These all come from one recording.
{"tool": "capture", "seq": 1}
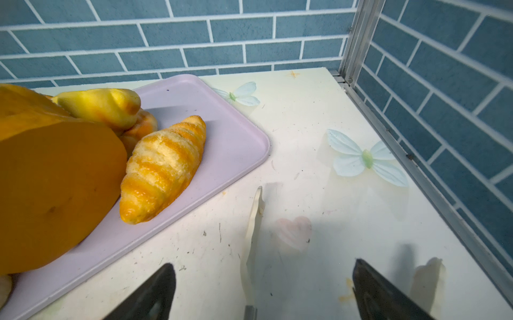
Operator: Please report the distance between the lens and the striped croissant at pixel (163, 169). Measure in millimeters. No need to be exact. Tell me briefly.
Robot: 180 millimetres.
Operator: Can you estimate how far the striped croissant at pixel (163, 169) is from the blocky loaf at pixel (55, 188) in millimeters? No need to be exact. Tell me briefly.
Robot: They're about 74 millimetres apart.
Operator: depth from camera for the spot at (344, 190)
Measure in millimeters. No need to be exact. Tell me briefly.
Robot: I'd estimate 209 millimetres.
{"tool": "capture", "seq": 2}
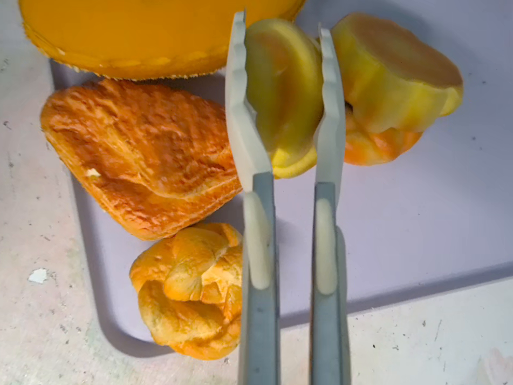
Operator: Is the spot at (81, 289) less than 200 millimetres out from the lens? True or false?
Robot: false
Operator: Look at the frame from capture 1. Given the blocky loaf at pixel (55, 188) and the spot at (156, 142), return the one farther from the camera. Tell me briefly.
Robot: The spot at (156, 142) is farther.
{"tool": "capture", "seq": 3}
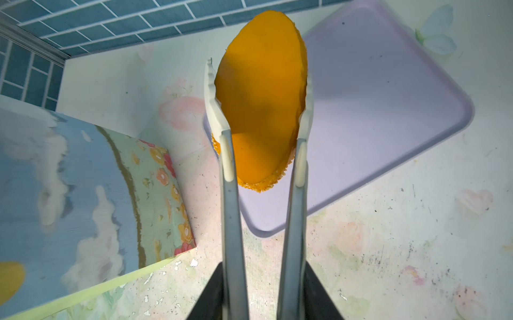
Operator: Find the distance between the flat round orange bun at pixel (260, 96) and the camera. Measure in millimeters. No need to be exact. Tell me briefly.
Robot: Maybe 136 millimetres.
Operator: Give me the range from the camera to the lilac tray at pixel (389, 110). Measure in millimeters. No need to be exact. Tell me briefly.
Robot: Approximately 294 millimetres.
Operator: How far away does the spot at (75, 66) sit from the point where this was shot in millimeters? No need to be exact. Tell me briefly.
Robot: Close to 535 millimetres.
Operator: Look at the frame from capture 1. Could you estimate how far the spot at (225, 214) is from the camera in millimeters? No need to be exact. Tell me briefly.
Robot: Roughly 190 millimetres from the viewpoint.
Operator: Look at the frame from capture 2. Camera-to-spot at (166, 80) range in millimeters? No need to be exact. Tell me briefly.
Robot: Roughly 284 millimetres from the viewpoint.
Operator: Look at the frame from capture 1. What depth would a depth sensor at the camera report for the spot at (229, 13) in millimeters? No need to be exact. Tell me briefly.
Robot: 328 millimetres from the camera.
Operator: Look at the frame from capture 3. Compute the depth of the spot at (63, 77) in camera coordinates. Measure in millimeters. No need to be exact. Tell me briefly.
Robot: The depth is 544 millimetres.
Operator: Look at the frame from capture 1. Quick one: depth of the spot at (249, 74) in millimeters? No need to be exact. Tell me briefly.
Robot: It's 381 millimetres away.
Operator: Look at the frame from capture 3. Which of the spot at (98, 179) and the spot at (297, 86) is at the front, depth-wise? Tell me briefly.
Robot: It looks like the spot at (297, 86) is nearer.
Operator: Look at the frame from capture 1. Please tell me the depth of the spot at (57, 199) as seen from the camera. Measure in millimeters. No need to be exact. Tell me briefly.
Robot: That's 140 millimetres.
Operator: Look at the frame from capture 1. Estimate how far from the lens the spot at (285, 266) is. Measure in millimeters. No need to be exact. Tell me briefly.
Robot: Close to 161 millimetres.
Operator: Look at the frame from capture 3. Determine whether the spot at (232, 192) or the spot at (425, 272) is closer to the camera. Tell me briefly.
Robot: That would be the spot at (232, 192).
